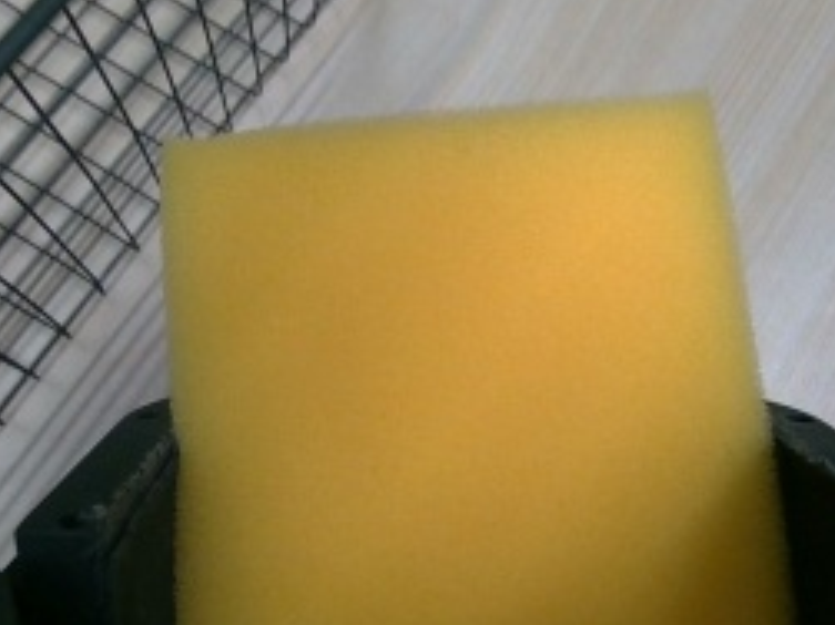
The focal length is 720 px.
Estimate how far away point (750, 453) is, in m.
0.08
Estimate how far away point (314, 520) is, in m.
0.08
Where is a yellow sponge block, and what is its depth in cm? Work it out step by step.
Position in the image: (460, 440)
Endpoints: (181, 468), (770, 440)
Size in the image = √((770 - 181)² + (468 - 440)²) = 590 px
True size ≈ 6.9 cm
Distance = focal length · true size / size in the image = 720 · 6.9 / 590 = 8.4 cm
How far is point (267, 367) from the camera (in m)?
0.08
